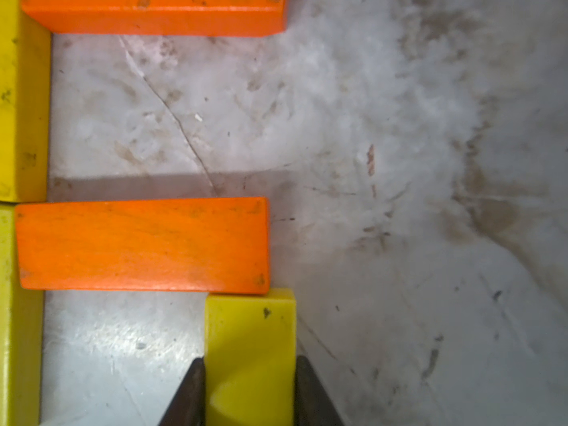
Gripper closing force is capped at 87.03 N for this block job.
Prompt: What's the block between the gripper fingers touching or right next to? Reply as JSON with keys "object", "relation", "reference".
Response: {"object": "yellow block between the gripper fingers", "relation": "next to", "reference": "orange block"}

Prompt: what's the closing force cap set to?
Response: 87.03 N

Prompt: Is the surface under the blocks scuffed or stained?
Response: Yes, it has scratches and brownish stains on it.

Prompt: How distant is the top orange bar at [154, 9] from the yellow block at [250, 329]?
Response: about 98 millimetres

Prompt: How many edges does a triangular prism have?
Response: 9 edges

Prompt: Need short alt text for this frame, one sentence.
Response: A wrist camera view of orange and yellow blocks laid out on a worn grey surface, with a dark gripper at the bottom edge.

